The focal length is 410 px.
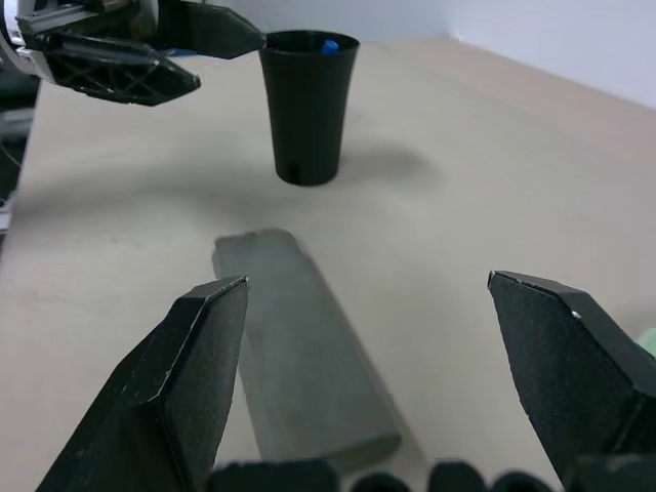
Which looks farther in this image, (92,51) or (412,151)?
(412,151)

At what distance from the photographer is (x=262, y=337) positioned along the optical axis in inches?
8.16

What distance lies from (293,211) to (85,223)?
14.8 centimetres

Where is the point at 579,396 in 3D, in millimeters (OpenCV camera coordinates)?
(43, 25, 68)

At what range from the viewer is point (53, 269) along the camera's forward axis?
0.250 metres

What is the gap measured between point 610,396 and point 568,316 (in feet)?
0.047

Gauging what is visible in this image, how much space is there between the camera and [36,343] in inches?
8.23

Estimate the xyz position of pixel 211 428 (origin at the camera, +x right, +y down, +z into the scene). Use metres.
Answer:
(-0.021, 0.034, 0.076)

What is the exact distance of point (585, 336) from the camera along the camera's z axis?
0.067 meters

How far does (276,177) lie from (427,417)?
0.230 metres

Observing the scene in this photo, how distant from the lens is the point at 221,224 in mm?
290

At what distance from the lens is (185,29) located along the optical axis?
0.250 metres

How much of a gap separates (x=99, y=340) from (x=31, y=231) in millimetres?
124

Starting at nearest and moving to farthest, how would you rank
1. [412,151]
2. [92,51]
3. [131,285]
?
[92,51] → [131,285] → [412,151]

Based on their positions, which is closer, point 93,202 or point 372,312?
point 372,312

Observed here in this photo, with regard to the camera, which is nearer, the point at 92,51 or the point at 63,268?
the point at 92,51

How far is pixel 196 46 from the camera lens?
0.255 meters

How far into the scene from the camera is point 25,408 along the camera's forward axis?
0.183 meters

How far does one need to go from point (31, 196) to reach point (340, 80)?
0.831 feet

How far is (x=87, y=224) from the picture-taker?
285 mm

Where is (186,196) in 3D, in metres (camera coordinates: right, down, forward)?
(-0.106, -0.039, 0.315)

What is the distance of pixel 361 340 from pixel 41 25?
8.79 inches

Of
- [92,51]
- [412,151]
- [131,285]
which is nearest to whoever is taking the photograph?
[92,51]
